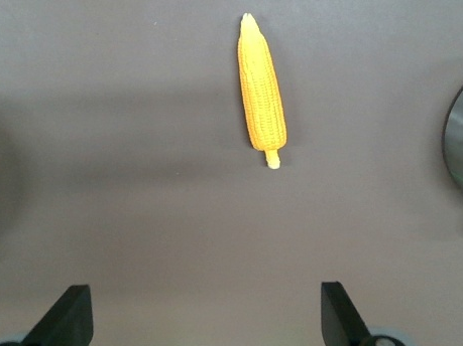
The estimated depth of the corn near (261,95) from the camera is 493 mm.
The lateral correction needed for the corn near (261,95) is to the right.
